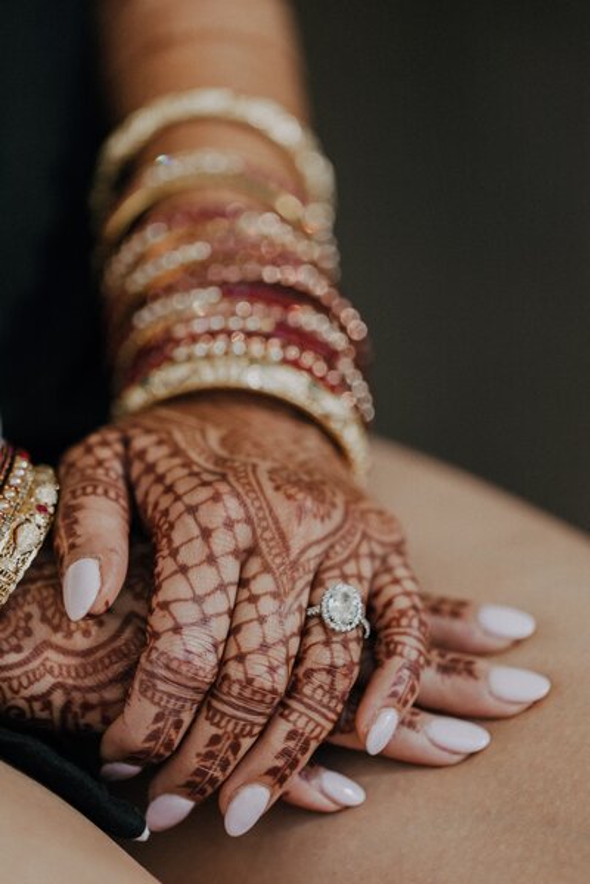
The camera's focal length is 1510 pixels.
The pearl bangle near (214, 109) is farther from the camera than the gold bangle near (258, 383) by 7.1 centimeters.
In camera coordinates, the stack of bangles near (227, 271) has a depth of 41.2 centimeters.
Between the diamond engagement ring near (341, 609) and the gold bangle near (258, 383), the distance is 8.1 centimeters.
